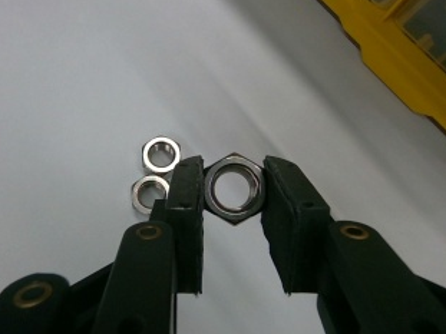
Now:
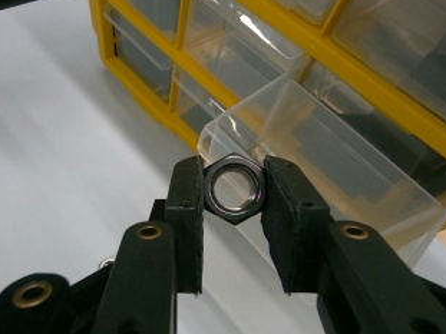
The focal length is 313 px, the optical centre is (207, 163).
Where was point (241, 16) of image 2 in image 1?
out of view
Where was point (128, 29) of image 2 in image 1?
out of view
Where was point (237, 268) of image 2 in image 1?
[371, 168]
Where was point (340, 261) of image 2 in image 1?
on the gripper
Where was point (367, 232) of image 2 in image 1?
on the gripper
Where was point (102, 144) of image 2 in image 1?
out of view
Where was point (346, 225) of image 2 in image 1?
on the gripper
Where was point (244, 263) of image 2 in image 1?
[383, 160]
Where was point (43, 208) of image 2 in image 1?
[48, 54]
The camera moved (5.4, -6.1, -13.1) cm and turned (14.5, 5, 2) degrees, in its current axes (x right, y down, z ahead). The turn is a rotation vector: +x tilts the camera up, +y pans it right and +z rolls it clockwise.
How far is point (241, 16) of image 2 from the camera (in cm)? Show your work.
Match in image 1: out of view, so can't triangulate
Depth ≈ 22.2 cm
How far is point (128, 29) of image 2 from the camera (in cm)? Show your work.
Match in image 1: out of view, so can't triangulate
Depth ≈ 33.9 cm
